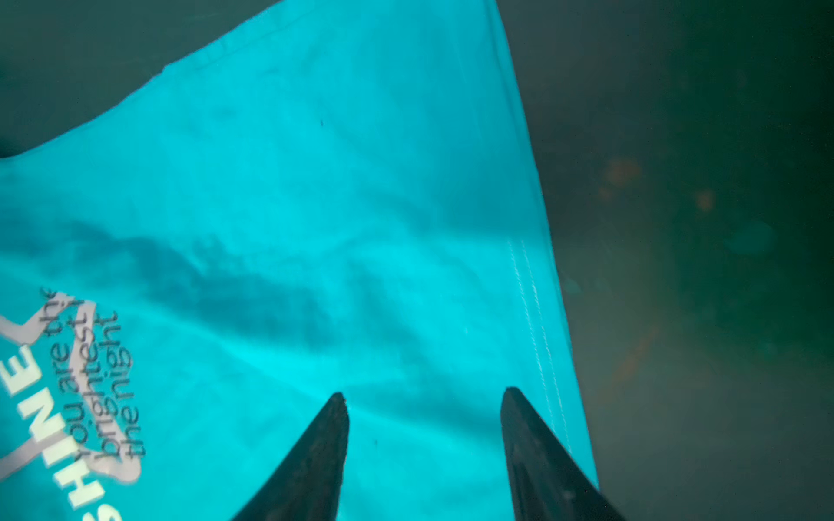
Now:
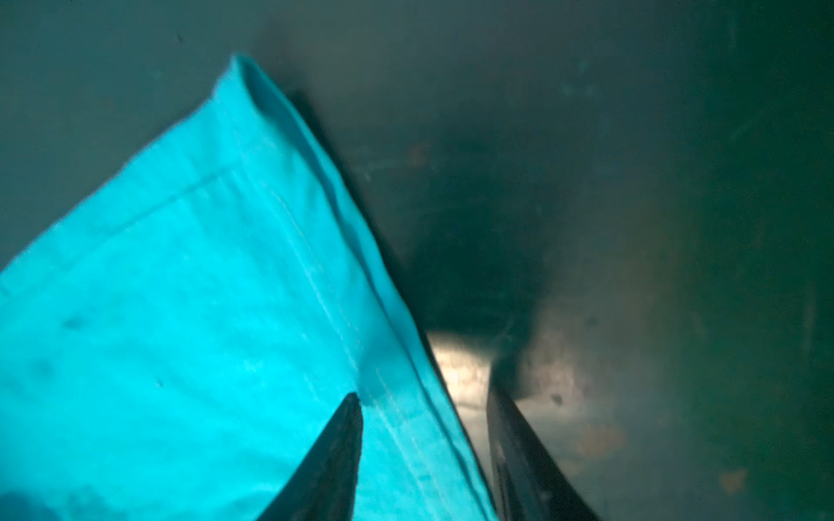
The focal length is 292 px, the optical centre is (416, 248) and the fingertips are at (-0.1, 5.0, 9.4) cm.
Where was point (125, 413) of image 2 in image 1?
[281, 153]
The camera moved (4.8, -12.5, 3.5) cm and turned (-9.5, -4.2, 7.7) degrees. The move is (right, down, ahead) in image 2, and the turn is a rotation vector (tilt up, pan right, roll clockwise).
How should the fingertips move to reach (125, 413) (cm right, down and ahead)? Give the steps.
In image 1: (281, 153)
Lens distortion: small
Corrected for the turn = (281, 153) rotated by (9.5, 4.2, -7.7) degrees = (283, 119)
Disparity in y = 119 - 413 = -294 px
Pixels from centre = 119 - 248 = -129 px
Depth = (focal length · move down - pixels from centre · move ahead) / disparity = (292 · (-12.5) - (-129) · 3.5) / (-294) = (-3650 - (-451.5)) / (-294) = -3198.5 / (-294) = 10.9 cm
Right of the camera ≈ -10.9 cm
Down from the camera ≈ 5.8 cm
Offset = (right, down, depth) - fingertips = (-10.9, 5.8, 10.9) - (-0.1, 5.0, 9.4) = (-10.8, 0.8, 1.5) cm
Is that point where the fingertips would close? no
